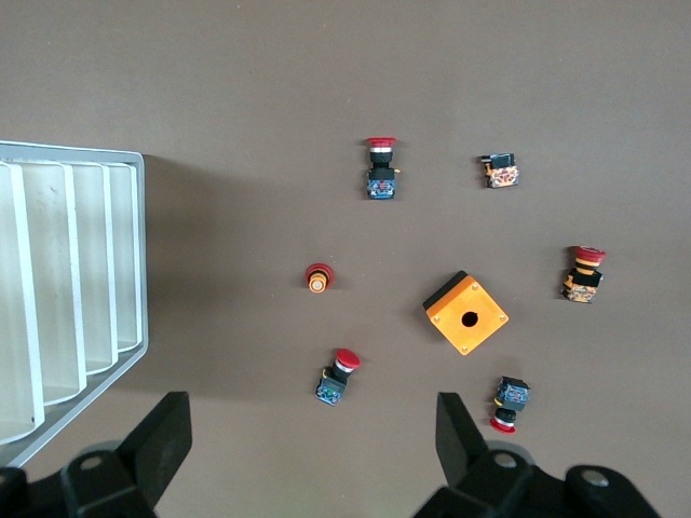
At what distance from the camera does pixel (215, 188) appear? Measure in millimeters.
567 millimeters
Let me know the depth of pixel (124, 285). Measure in millimeters.
551 millimeters
pixel (477, 76) vs pixel (48, 301), which is further away
Pixel (477, 76)
